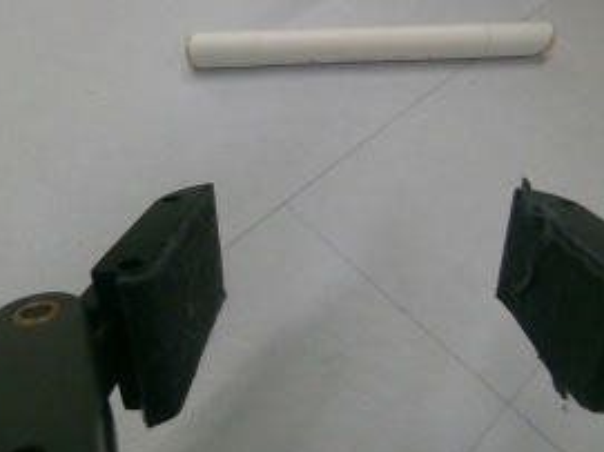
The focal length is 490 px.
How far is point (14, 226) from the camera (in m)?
0.153
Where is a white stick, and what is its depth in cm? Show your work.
Location: (455, 41)
Edges: (185, 51), (551, 39)
Span in pixels = √((551 - 185)² + (51 - 39)²) = 366 px
Real span ≈ 14.3 cm
Depth = focal length × real span / span in pixels = 490 × 14.3 / 366 = 19.1 cm
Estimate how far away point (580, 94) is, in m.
0.191
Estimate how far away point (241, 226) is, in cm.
15.7
